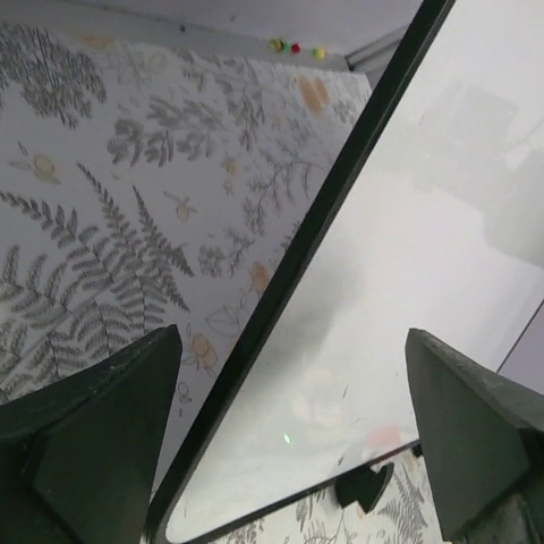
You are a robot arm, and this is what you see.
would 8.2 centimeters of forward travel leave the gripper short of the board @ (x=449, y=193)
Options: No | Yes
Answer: No
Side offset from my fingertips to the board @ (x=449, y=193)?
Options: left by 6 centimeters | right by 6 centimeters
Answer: right by 6 centimeters
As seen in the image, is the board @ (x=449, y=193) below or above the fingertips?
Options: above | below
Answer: above
